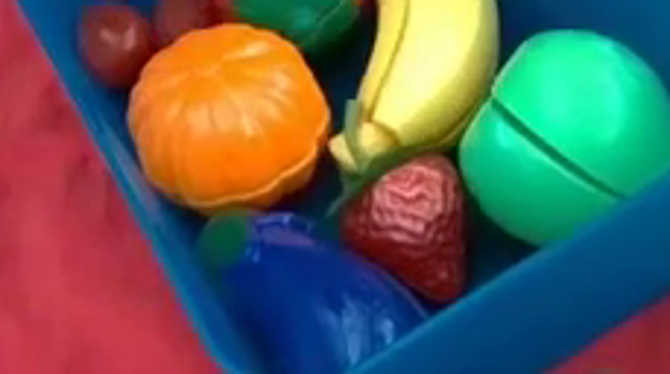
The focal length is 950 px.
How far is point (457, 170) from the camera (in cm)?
22.5
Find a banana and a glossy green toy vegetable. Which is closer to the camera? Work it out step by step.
Banana: at (428, 80), depth ≈ 23.8 cm
Glossy green toy vegetable: at (577, 135), depth ≈ 20.1 cm
Comparison: 20.1 < 23.8
Closer: glossy green toy vegetable
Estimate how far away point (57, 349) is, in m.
0.249
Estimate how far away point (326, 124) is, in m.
0.253
